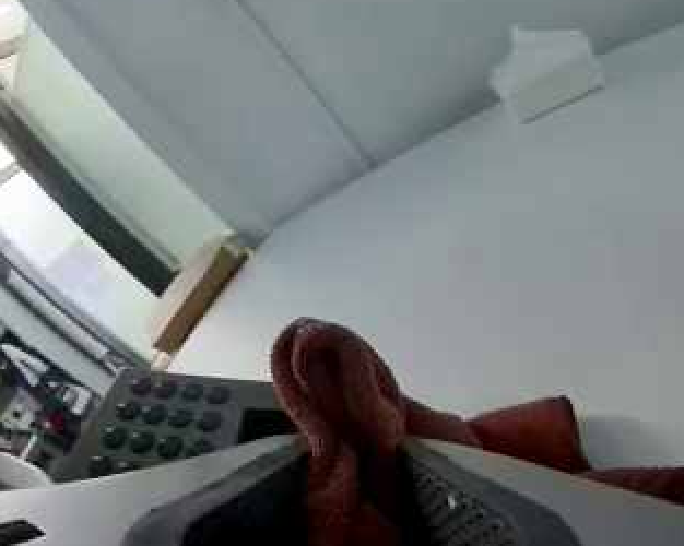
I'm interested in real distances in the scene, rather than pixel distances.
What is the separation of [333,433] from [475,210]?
0.209 m

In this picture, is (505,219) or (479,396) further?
(505,219)

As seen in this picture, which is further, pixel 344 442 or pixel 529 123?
pixel 529 123

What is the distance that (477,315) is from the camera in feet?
0.565

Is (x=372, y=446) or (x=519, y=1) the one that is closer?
(x=372, y=446)

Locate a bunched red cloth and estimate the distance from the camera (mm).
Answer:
(337, 376), 102 mm

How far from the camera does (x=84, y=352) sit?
108.85 inches

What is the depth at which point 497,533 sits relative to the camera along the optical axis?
5.5 centimetres

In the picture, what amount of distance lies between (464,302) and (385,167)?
0.369m

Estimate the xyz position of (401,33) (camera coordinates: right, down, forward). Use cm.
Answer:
(8.3, -34.9, 41.8)

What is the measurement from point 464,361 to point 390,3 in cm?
48.7

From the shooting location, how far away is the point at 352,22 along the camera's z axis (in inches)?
16.66

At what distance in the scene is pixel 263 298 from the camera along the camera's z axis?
1.478 ft

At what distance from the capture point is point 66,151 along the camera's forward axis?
1.201 meters

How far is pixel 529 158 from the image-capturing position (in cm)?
24.3

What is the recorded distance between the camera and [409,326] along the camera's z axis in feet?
0.675

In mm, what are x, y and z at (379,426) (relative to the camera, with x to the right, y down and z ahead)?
(11, 48, 96)

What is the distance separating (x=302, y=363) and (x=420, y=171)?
0.341 m
